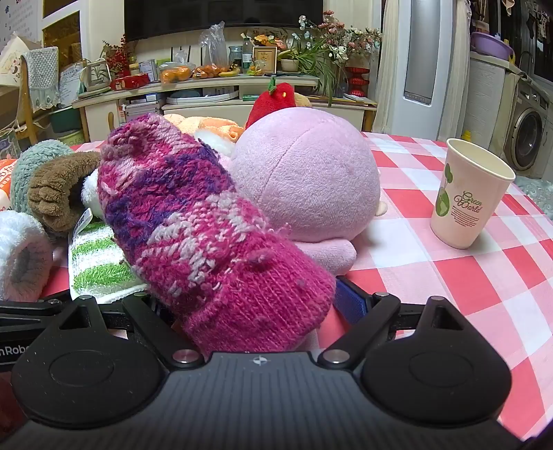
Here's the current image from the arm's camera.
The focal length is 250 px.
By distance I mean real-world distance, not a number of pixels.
Input: What distance separates the spot at pixel (199, 105) from the spot at pixel (404, 281)? Reply in plain English.
Output: I'd say 127.6 centimetres.
Input: What distance separates the spot at pixel (331, 410) from the spot at pixel (334, 93)? Reply in plain English.
Output: I'd say 146.8 centimetres.
Input: What distance separates the spot at pixel (443, 202) from the spot at pixel (333, 63)? Reply in plain English.
Output: I'd say 130.6 centimetres.
Input: Let me know how far beyond the spot at pixel (404, 281) the spot at pixel (334, 93) sits along the viewing direction. Reply in plain English.
Output: About 109.5 centimetres.
Input: Check whether the distance from the camera to the spot at pixel (443, 202) is below 9 centimetres. (yes/no)
Output: No
Input: Estimate depth: the spot at pixel (331, 410). Reply in plain English.
Output: Roughly 4.0 centimetres.
Input: Would you say the spot at pixel (142, 353) lies more than 2 centimetres from where the camera is? (yes/no)
Output: Yes
Input: Could you estimate how far the spot at pixel (333, 63) is from the camera? Reply in plain English.
Output: The camera is 118.6 centimetres from the spot at pixel (333, 63).
